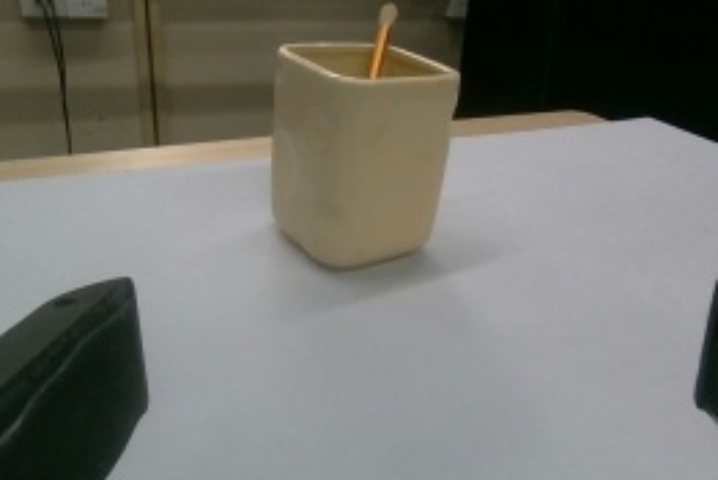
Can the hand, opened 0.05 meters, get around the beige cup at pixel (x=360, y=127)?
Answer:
Nope
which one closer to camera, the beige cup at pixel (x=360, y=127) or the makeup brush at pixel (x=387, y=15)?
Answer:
The beige cup sits closer.
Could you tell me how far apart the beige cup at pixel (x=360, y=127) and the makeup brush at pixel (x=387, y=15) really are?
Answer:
Straight line: 11.0 centimeters.
